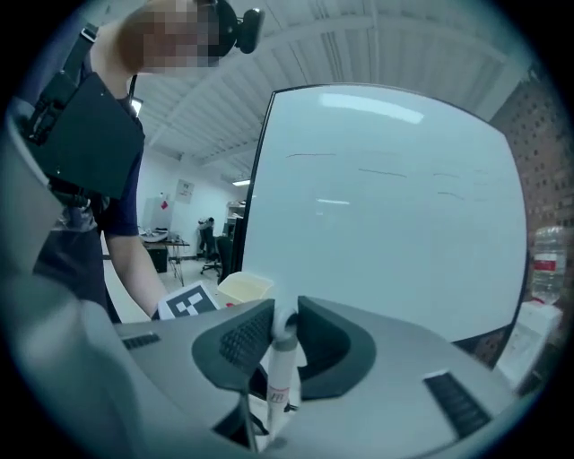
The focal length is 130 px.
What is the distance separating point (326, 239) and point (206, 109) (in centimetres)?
271.7

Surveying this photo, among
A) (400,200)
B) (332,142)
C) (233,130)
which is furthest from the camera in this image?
(233,130)

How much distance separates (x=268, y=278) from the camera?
385 millimetres

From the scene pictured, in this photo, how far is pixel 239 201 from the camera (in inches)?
180.92

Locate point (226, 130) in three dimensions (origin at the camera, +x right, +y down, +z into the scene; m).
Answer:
(-1.138, -1.879, 2.186)

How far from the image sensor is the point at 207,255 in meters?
2.648

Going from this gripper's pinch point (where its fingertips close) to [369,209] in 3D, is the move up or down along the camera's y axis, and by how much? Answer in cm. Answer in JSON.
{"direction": "up", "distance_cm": 9.7}

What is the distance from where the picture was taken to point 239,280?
371 millimetres

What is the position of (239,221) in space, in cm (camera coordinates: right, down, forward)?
(-14.9, -1.6, 43.4)

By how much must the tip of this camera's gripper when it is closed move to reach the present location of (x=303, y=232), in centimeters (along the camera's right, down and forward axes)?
(5.7, -3.8, 25.2)

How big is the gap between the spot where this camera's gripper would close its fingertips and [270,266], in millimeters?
288

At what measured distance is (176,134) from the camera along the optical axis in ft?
7.063

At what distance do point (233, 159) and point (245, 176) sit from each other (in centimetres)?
82.0

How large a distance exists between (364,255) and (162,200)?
13.370ft

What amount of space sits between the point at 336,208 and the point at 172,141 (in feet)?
13.148

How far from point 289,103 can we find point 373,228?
53.5 cm

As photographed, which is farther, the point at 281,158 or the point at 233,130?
the point at 233,130

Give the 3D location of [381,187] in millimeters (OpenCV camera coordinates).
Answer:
(251, -102, 301)

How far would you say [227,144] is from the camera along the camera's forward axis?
105.22 inches

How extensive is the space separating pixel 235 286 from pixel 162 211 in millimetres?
3739

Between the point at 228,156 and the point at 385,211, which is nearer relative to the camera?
the point at 385,211

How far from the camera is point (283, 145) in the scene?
15.92 inches

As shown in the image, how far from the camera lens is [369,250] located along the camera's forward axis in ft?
0.978

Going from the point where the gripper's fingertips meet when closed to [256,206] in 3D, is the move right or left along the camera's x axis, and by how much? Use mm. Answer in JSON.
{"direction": "left", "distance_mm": 84}

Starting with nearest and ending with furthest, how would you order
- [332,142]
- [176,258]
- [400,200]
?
1. [400,200]
2. [332,142]
3. [176,258]

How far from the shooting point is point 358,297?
0.294 metres

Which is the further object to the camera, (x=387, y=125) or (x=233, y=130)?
(x=233, y=130)
